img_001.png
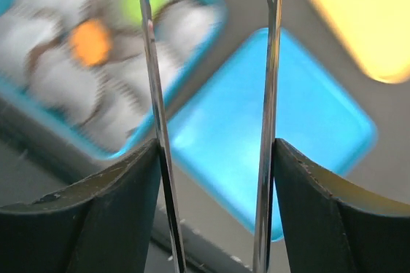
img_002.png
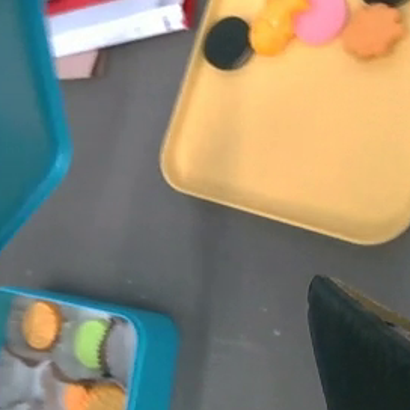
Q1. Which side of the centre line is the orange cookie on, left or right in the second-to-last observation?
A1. left

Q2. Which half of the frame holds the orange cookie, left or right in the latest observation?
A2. right

